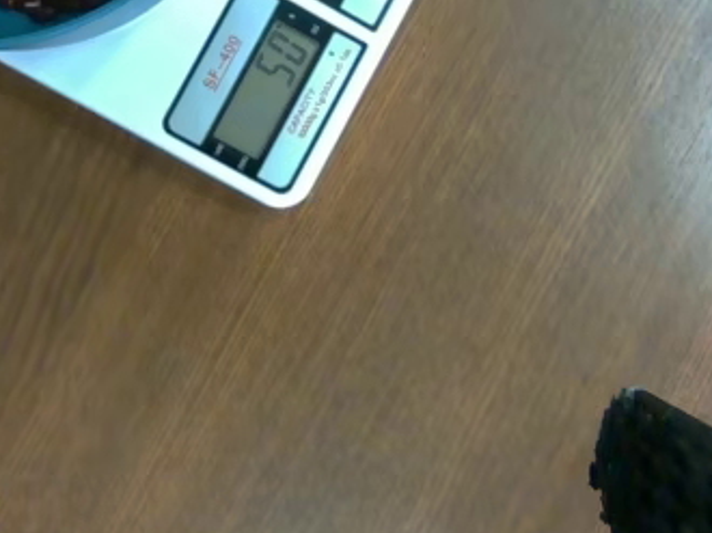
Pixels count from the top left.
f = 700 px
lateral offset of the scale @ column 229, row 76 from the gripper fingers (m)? left by 0.02 m
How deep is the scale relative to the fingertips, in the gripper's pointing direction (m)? 0.19 m
